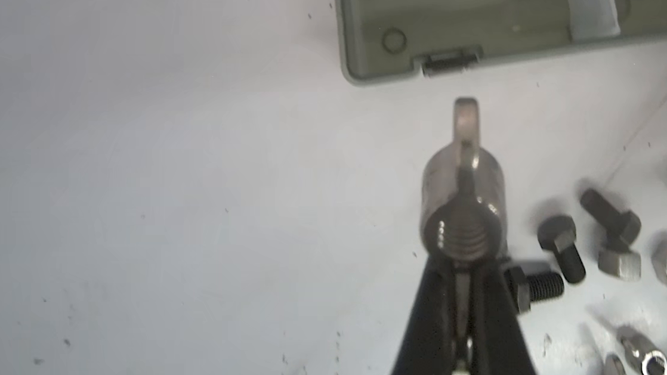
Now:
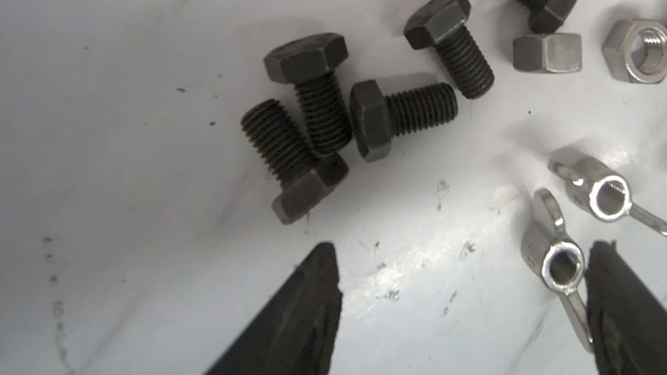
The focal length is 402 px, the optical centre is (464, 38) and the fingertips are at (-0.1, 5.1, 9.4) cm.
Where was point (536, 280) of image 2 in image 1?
out of view
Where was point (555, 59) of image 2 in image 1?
[625, 271]
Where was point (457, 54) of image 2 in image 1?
[567, 259]
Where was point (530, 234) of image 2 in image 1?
out of view
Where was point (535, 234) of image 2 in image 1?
out of view
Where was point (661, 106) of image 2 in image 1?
out of view
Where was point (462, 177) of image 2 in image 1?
[560, 335]
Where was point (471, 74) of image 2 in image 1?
[573, 271]
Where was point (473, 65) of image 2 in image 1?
[575, 266]
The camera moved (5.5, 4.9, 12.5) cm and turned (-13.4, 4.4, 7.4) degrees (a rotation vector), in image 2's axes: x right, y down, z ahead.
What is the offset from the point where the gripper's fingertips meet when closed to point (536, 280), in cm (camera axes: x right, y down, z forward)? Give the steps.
In image 1: out of view, so can't triangulate
Estimated depth ≈ 15.8 cm
Right of the camera ≈ 2.9 cm
Down from the camera ≈ 8.9 cm
From the fingertips = (right, down, depth) − fingertips = (2.9, 8.9, 15.8) − (-0.1, 5.1, 9.4) = (3.0, 3.8, 6.4) cm
If I closed now, would that point be between the fingertips? no
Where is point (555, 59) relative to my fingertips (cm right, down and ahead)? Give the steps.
In image 1: (625, 271)
Lens distortion: small, but non-square pixels can throw off triangulation
Estimated depth ≈ 13.4 cm
Right of the camera = (x − centre x) × depth ÷ focal length = (555 − 464) × 13.4 ÷ 402 = 3.0 cm
Down from the camera = (y − centre y) × depth ÷ focal length = (59 − 38) × 13.4 ÷ 402 = 0.7 cm
From the fingertips = (right, down, depth) − fingertips = (3.0, 0.7, 13.4) − (-0.1, 5.1, 9.4) = (3.1, -4.4, 4.0) cm
If I closed now, would that point be between the fingertips? no
